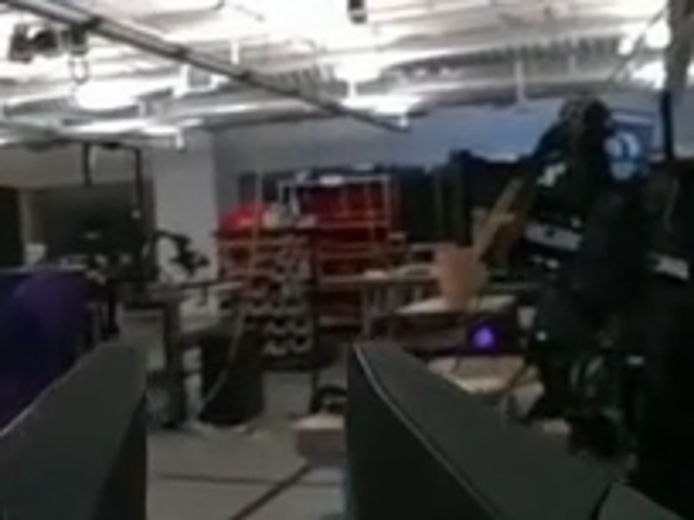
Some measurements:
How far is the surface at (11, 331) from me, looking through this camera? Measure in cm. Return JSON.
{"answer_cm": 38.4}
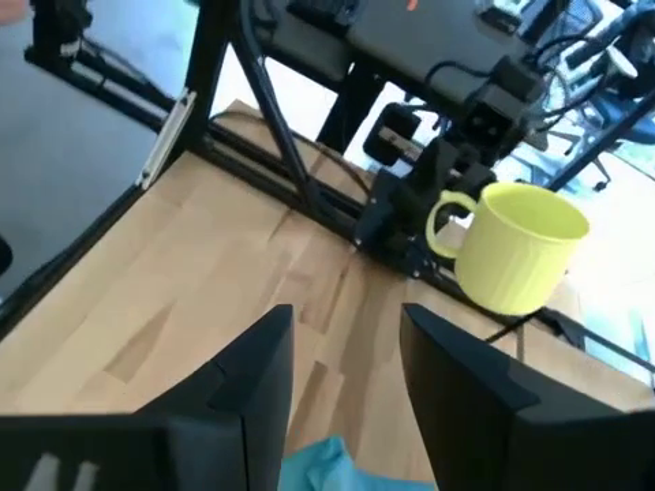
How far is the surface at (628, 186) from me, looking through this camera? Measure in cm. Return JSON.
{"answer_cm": 348.4}
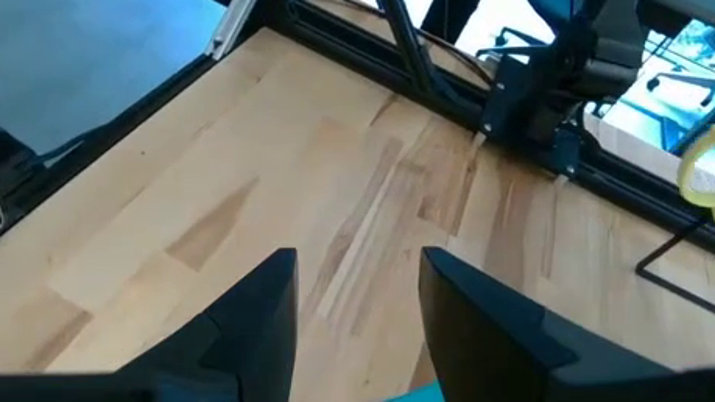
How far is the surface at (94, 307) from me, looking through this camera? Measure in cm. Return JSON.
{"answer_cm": 34.0}
